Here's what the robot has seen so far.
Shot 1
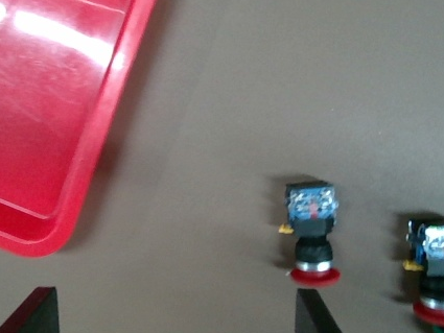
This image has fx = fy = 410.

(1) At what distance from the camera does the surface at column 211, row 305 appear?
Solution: approx. 349 mm
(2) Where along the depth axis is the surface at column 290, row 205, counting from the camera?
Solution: approx. 312 mm
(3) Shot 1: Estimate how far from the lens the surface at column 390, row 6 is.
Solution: approx. 315 mm
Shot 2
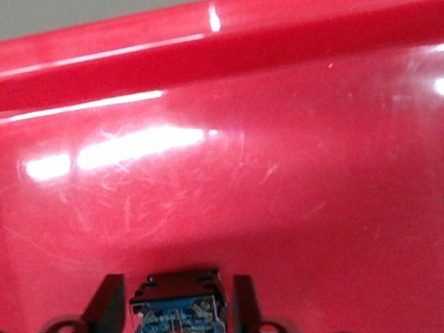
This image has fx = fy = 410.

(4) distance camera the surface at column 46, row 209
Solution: approx. 176 mm
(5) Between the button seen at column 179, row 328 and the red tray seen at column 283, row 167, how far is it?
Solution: approx. 74 mm
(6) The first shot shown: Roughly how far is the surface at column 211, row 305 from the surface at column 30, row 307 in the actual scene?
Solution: approx. 238 mm
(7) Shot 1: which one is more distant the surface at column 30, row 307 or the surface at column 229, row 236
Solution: the surface at column 229, row 236
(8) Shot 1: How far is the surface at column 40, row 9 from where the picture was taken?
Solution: approx. 311 mm
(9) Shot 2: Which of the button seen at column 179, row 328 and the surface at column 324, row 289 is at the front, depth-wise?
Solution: the button seen at column 179, row 328
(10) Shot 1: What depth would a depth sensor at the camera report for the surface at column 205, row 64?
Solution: approx. 320 mm
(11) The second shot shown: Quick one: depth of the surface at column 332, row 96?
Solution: approx. 163 mm
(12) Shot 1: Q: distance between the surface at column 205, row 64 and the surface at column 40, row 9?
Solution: approx. 137 mm
